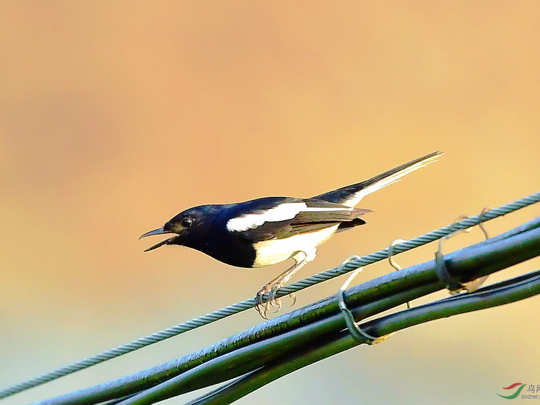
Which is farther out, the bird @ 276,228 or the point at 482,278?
The bird @ 276,228 lies farther out.
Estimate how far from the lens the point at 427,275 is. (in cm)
Depth: 35.9 centimeters.
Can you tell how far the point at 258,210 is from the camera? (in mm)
It's about 561 millimeters away.
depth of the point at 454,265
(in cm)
Roughly 35.4 centimeters.
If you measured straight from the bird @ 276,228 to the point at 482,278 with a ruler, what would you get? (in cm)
Just about 21.1 centimeters.
